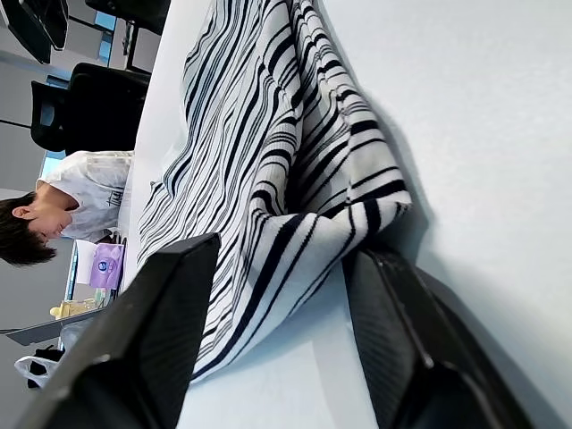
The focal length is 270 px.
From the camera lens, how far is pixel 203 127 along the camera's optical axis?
0.255 meters

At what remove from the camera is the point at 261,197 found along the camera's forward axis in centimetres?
10.2

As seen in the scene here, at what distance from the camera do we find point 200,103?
26.1 cm

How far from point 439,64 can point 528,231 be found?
0.055 m

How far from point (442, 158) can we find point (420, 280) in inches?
1.46

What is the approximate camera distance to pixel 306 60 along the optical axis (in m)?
0.129

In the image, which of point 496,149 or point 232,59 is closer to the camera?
point 496,149

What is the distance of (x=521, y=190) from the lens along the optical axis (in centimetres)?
6.4

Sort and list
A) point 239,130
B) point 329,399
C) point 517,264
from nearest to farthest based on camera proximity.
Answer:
point 517,264, point 329,399, point 239,130

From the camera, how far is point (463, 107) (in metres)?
0.076

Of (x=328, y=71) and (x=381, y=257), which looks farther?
(x=328, y=71)

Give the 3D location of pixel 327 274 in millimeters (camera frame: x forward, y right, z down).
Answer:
(85, 13, 14)

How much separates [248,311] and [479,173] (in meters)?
0.085

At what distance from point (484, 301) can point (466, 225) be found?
0.063ft

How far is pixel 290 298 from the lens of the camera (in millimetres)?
92

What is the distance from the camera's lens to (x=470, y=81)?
2.95 inches

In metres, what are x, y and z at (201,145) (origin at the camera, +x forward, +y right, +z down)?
(0.255, -0.081, -0.079)

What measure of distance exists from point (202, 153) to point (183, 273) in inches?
8.04

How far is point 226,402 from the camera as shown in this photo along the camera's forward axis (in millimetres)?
156

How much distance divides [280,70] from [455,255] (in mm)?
121

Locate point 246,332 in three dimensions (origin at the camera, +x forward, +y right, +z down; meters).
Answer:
(0.113, -0.017, 0.043)

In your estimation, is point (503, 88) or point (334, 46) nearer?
point (503, 88)

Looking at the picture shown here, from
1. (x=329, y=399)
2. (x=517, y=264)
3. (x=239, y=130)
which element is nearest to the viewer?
(x=517, y=264)
